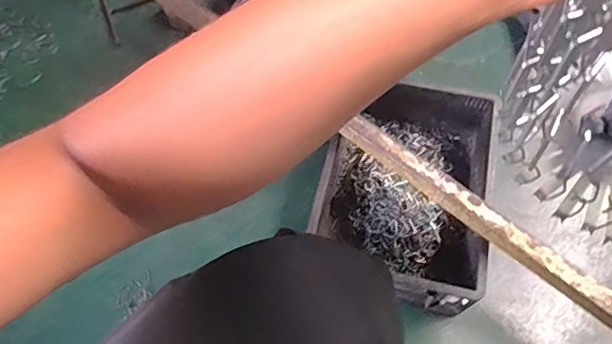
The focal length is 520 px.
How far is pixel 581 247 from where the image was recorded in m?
0.839

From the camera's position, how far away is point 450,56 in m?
1.027

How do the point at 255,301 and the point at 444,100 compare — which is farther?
the point at 444,100

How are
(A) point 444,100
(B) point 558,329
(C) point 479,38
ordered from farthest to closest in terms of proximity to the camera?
(C) point 479,38 > (A) point 444,100 > (B) point 558,329

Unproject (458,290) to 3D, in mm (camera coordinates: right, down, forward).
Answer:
(203, 157, 696)

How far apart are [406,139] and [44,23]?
76.5 centimetres

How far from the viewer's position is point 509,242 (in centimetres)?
67.5

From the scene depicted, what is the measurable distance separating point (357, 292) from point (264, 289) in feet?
0.182

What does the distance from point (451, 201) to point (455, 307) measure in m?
0.173

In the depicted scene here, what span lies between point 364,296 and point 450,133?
687 mm

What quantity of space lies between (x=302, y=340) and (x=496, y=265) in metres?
0.602

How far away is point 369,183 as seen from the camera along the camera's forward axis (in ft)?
2.672

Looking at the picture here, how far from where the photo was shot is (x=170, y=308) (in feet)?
1.041

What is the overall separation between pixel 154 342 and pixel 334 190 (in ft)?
1.897

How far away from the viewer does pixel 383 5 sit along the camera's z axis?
17.6 centimetres

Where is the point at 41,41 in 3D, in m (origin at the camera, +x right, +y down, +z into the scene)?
(-0.529, -0.260, 1.045)

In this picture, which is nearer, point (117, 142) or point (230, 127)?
point (230, 127)

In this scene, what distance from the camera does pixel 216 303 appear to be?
0.309 metres

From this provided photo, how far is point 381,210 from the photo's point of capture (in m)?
0.797

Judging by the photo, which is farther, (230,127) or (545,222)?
(545,222)

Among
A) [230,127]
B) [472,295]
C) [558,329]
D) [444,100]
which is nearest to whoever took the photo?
[230,127]

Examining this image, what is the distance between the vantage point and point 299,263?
29.9 centimetres

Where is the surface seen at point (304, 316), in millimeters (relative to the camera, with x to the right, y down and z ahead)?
(-1, 80, 290)
